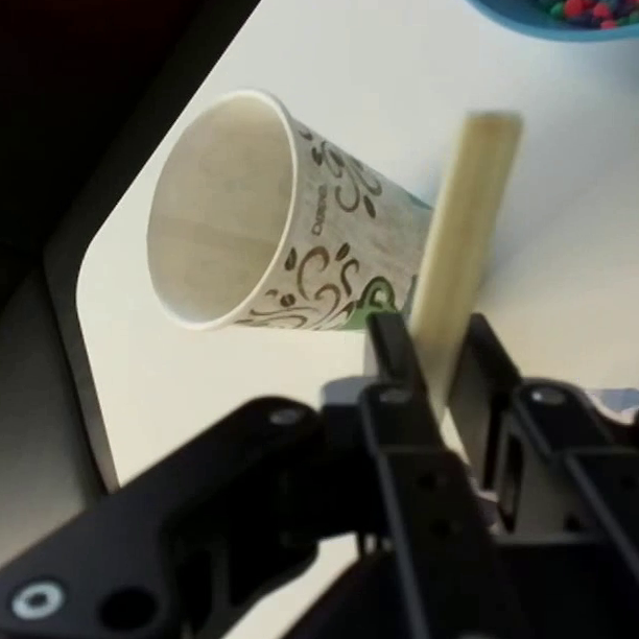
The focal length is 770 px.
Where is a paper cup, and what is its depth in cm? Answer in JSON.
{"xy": [304, 205], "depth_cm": 25.0}
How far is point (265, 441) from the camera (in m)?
0.114
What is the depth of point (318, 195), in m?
0.256
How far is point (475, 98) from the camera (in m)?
0.344
